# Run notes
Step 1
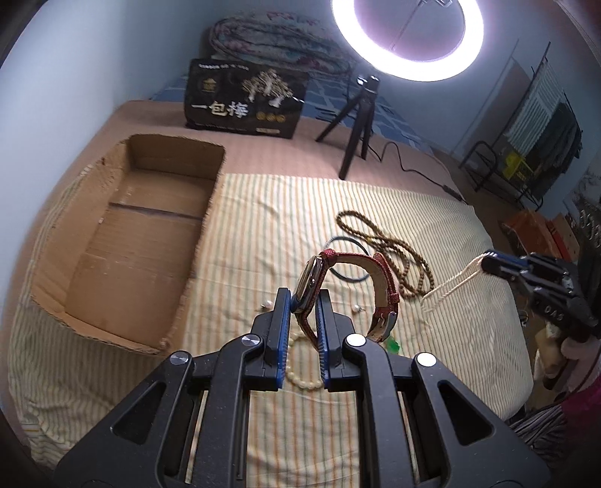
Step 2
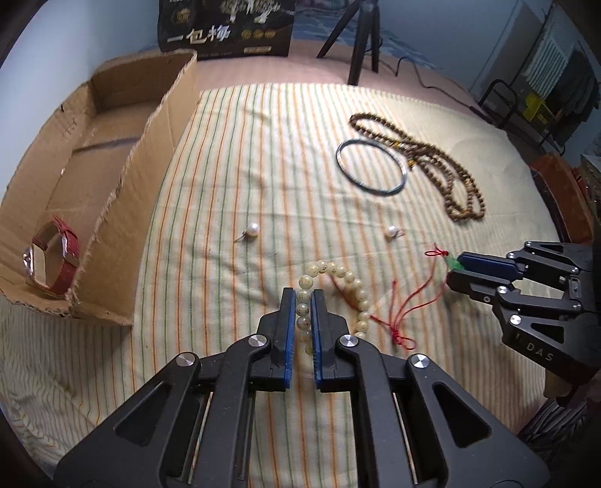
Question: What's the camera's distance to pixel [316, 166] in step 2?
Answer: The depth is 190 millimetres.

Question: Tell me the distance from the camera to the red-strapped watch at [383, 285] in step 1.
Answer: Its depth is about 119 millimetres.

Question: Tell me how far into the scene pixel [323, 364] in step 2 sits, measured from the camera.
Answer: That's 71 millimetres.

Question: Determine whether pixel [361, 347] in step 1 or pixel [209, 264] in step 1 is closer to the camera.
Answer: The nearer one is pixel [361, 347] in step 1.

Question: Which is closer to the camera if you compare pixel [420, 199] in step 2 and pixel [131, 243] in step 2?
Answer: It looks like pixel [131, 243] in step 2 is nearer.

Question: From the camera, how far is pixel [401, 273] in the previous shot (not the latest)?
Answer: Approximately 310 millimetres.

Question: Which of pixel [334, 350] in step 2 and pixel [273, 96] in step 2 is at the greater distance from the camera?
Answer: My answer is pixel [273, 96] in step 2.

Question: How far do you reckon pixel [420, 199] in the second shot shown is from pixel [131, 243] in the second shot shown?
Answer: The distance is about 232 millimetres.

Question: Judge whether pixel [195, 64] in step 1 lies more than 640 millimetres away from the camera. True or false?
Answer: false

